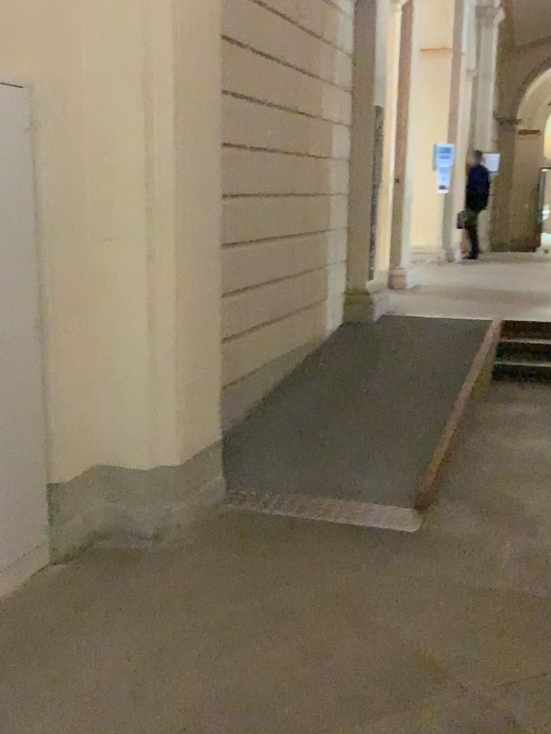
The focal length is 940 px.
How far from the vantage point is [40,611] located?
3.34 meters

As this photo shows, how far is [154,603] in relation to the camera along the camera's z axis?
344 centimetres

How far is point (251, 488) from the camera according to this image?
4659 mm

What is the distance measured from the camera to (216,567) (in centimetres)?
379

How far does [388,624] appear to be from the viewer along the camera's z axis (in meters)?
3.33

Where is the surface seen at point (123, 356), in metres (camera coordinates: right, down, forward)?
(-0.64, -0.05, 3.92)

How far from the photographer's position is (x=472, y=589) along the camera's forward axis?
143 inches

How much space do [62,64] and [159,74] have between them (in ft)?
1.25

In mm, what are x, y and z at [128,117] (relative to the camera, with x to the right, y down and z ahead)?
(-593, -1002, 3770)

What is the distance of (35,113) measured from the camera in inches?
138

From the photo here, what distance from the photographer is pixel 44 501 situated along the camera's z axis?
3765mm

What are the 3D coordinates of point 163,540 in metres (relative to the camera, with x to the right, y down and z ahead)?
(-0.48, 0.75, 4.00)

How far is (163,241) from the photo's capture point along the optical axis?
3.82m
